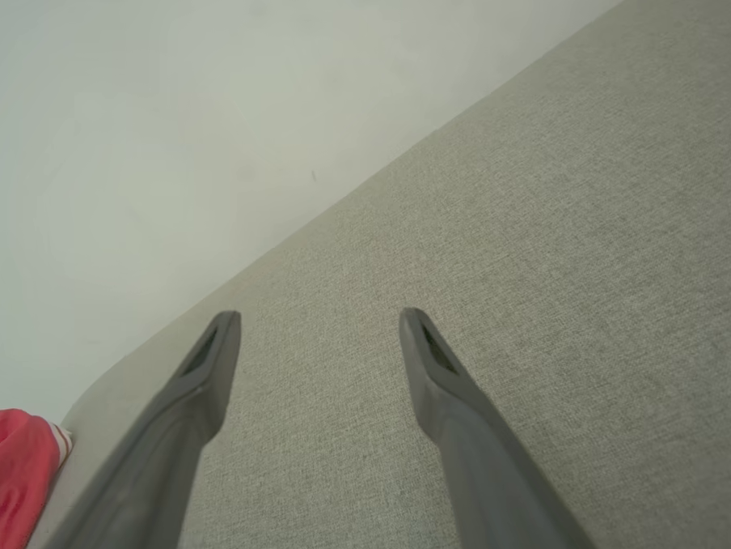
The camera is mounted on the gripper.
What distance is the surface at (39, 365) from the camera at in meters? Format: JSON
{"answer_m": 0.805}
Please report the distance between the lens and the surface at (348, 317). [meters] Format: JSON
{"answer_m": 0.272}
From this vantage point, how far off is the surface at (446, 301) in meters? Format: JSON
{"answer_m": 0.231}
What's the camera's distance to the surface at (336, 102) in meters? Format: JSON
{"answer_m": 0.562}
Work out which of the surface at (10, 258) and the surface at (612, 222) is closer to the camera. Format: JSON
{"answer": "surface at (612, 222)"}
From this vantage point, how far off is the surface at (564, 174) in meters? Format: JSON
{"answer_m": 0.248}
Measure the surface at (446, 301) to the surface at (10, 258), straight line. [meters] Format: JSON
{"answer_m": 0.813}
